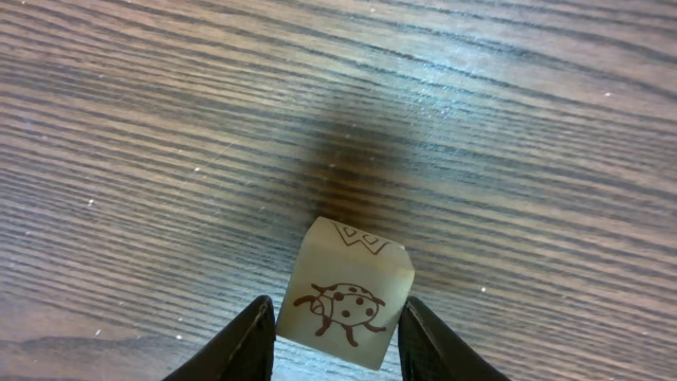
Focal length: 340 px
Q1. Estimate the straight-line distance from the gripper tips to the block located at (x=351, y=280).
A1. 0.5 inches

